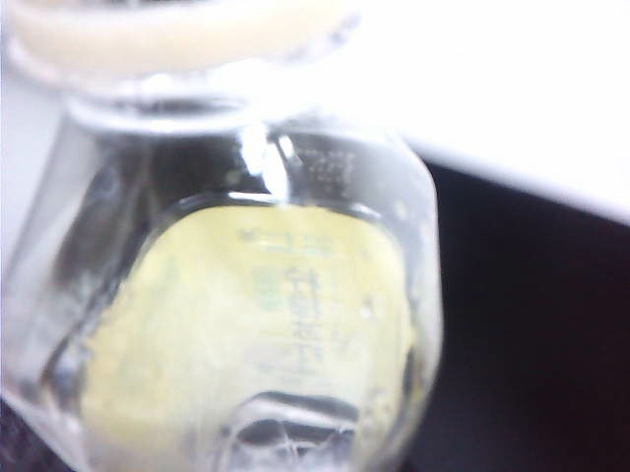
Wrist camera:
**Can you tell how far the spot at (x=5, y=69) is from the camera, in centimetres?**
That's 39.6 centimetres.

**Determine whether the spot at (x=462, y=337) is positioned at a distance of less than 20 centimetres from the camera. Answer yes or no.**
No.

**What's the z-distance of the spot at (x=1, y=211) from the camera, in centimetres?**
About 43.3 centimetres from the camera.

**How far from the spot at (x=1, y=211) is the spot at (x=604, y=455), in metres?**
Estimated: 0.550 metres.

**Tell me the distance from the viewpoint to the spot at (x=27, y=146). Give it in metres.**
The depth is 0.412 metres.

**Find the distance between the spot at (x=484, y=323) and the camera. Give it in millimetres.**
About 294 millimetres.

